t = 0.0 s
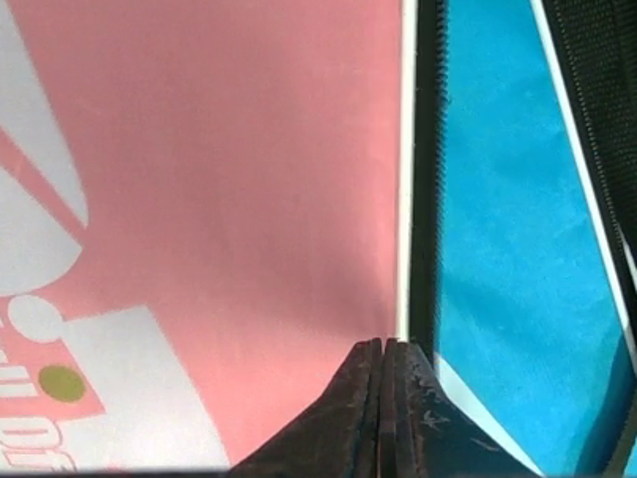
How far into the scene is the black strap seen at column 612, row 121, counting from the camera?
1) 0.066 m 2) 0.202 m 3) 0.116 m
2
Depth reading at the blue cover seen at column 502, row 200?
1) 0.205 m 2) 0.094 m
1
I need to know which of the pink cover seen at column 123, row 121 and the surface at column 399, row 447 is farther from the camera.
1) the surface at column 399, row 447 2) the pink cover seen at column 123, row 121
2
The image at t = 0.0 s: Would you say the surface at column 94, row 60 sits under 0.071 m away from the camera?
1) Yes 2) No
2
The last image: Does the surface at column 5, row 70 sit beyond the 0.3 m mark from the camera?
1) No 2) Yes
1
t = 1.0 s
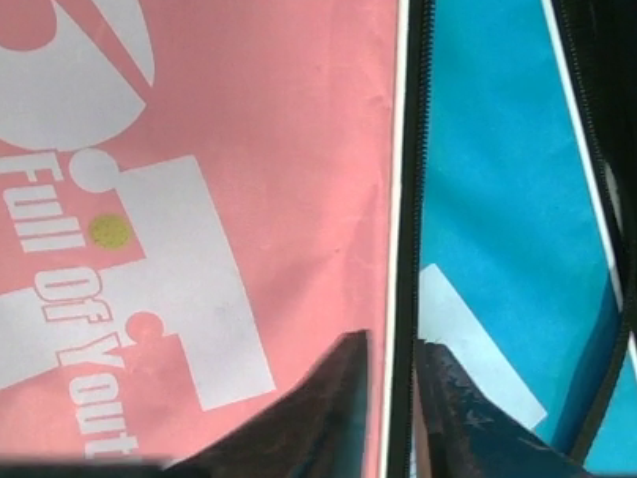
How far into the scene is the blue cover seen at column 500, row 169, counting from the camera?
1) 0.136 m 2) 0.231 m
2
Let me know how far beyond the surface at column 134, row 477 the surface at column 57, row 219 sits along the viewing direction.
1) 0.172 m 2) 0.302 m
1
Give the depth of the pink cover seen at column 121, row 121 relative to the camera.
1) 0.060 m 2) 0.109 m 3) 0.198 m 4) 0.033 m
3
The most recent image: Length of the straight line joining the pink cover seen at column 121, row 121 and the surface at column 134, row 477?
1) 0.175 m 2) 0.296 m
1
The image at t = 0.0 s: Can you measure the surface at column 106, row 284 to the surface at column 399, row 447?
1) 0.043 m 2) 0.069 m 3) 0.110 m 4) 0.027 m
3
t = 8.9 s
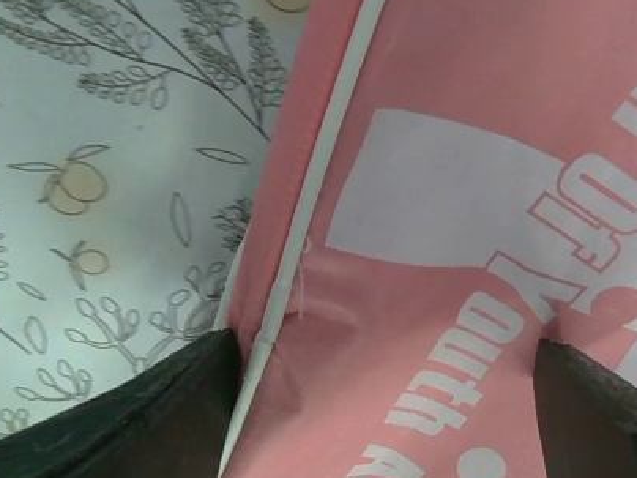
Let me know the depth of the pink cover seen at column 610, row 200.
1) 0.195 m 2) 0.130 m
2
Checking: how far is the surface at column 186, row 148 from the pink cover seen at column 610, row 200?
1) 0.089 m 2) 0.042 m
1
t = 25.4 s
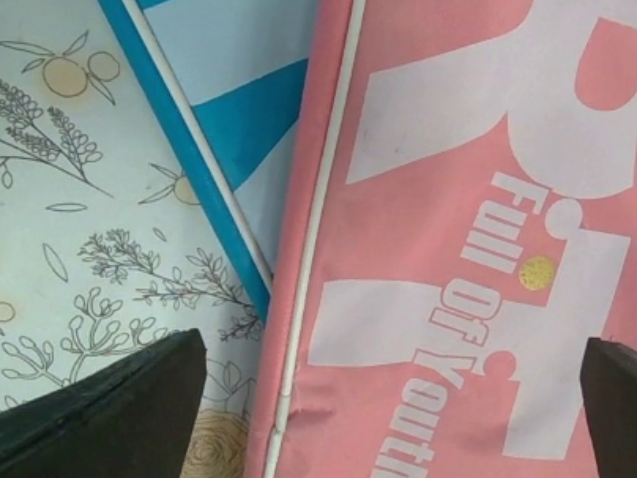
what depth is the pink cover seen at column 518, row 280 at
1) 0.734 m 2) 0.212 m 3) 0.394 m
2
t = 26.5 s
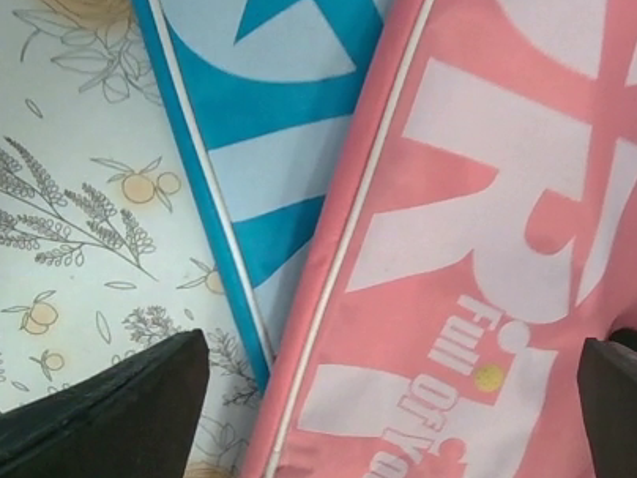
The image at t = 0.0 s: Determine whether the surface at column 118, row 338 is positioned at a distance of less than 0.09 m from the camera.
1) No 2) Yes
1
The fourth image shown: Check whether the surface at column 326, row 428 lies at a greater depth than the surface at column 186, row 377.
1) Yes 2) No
1
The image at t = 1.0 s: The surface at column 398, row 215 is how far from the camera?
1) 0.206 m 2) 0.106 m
1
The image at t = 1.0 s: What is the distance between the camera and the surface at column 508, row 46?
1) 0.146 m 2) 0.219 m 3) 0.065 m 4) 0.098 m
2
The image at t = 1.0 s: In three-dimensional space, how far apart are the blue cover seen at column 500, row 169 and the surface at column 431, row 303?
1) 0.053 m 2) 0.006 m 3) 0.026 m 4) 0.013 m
1
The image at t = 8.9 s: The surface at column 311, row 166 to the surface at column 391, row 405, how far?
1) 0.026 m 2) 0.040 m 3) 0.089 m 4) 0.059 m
4
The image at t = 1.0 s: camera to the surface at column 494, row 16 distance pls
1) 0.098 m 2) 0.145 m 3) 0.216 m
3
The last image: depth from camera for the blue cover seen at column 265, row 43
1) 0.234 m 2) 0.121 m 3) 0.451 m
1
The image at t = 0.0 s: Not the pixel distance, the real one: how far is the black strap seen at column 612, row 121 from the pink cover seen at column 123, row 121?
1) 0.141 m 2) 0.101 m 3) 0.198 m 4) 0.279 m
1
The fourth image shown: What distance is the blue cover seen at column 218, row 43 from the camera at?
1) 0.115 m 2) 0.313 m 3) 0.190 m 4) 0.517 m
3
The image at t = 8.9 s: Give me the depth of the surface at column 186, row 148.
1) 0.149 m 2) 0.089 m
1
